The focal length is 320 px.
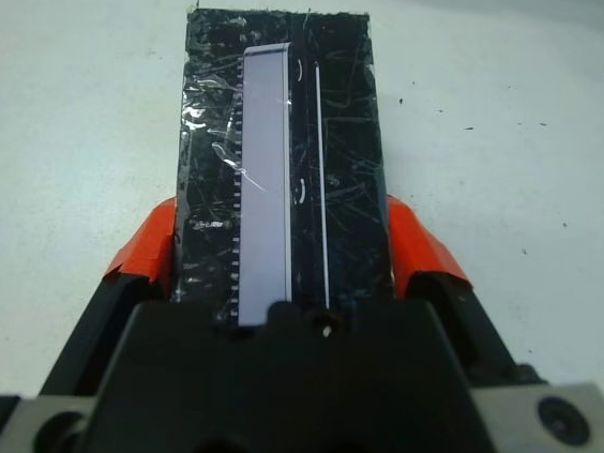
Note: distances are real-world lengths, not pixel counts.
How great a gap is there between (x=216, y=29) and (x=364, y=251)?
0.312 feet

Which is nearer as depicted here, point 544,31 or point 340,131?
point 340,131

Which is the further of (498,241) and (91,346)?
(498,241)

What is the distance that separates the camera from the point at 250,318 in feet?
0.294

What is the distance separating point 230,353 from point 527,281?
13.9 cm

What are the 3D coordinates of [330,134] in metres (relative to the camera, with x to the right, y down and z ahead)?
(0.009, -0.030, 0.107)

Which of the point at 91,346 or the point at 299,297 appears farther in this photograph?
the point at 299,297

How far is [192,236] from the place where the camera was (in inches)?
3.76

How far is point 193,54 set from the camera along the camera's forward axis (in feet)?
0.370

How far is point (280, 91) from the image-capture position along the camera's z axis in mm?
110

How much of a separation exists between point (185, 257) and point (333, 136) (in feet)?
0.199

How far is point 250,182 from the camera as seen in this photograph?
101 millimetres

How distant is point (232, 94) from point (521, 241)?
13.6 cm

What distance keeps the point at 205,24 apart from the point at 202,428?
12.7 centimetres

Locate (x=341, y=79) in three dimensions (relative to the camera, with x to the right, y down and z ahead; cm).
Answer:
(1.3, -5.1, 11.3)

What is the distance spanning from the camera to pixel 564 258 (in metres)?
0.146

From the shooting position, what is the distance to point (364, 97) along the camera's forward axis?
0.112 m

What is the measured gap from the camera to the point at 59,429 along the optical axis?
49 millimetres

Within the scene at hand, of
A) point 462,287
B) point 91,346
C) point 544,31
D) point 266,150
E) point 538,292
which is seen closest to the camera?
point 91,346

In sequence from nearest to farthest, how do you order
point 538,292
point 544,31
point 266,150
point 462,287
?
point 462,287, point 266,150, point 538,292, point 544,31

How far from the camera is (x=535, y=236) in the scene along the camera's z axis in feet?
0.489

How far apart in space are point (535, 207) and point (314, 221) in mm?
118

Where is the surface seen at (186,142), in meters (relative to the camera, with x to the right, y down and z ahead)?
(-0.038, -0.027, 0.103)
